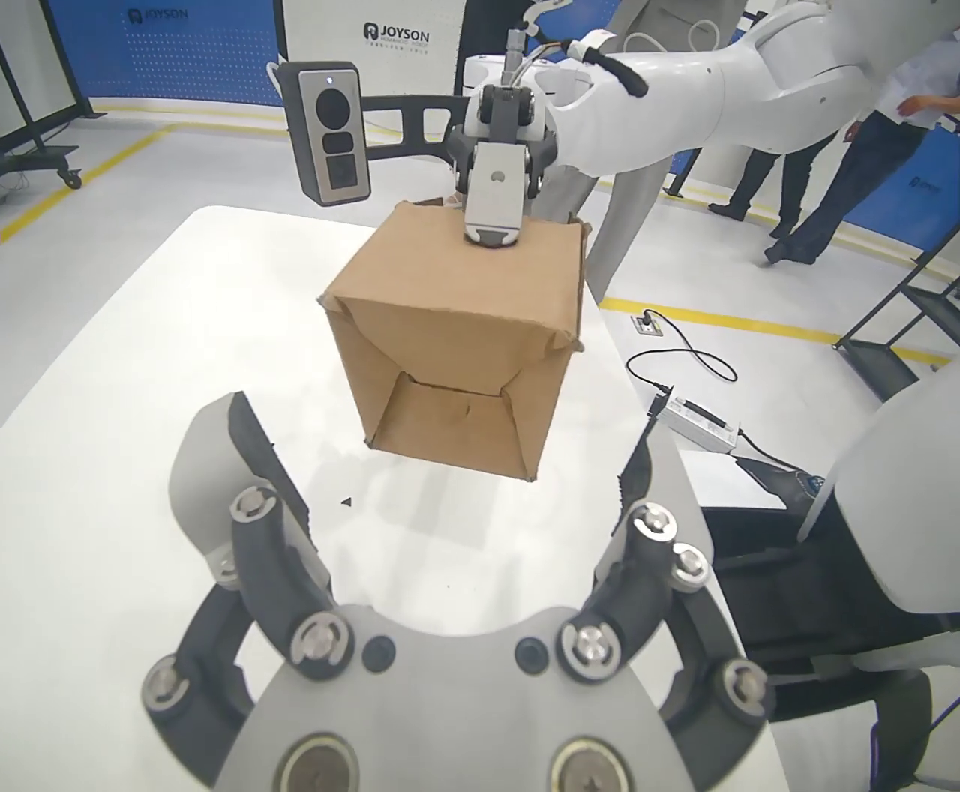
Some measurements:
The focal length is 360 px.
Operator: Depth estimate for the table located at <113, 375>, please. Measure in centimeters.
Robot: Around 30.6cm.
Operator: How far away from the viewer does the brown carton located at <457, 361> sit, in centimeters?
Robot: It's 12.7cm away.
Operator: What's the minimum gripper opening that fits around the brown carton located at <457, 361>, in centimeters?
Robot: Probably around 7.9cm.
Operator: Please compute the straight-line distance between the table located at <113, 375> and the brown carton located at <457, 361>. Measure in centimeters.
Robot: Approximately 35.8cm.
